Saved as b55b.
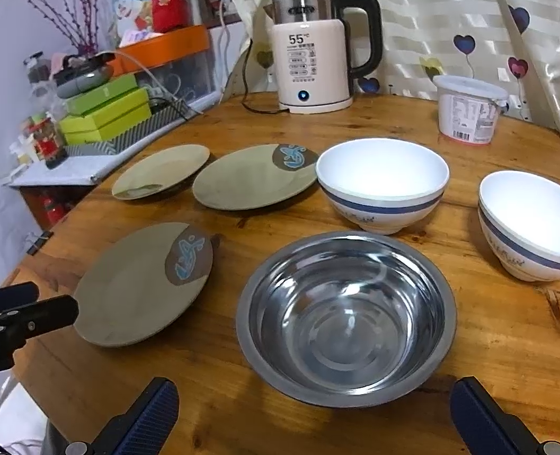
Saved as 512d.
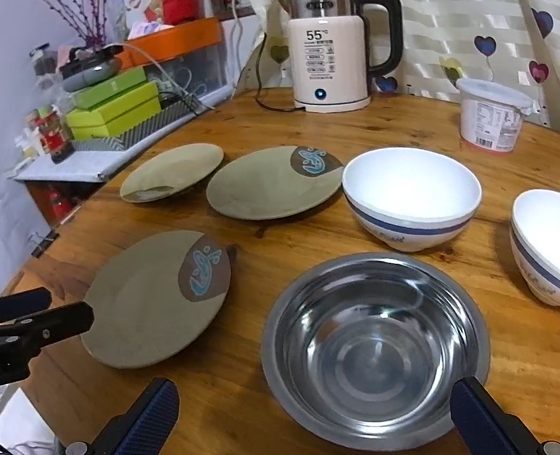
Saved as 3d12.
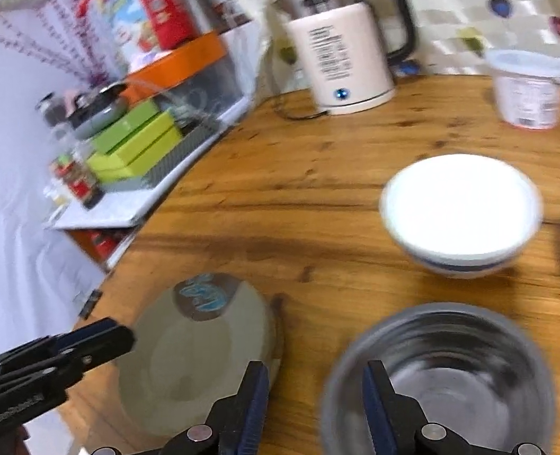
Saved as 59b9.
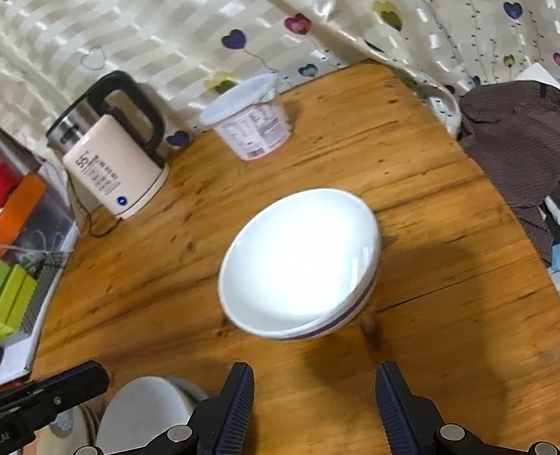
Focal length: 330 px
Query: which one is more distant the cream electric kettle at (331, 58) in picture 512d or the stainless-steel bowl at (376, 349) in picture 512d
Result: The cream electric kettle is deeper.
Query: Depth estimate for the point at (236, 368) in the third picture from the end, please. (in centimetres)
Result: 20.4 centimeters, roughly.
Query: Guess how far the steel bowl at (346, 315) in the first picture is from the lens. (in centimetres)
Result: Looks like 21.2 centimeters.
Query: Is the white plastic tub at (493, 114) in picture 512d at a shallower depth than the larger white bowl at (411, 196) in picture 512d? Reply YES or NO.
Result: NO
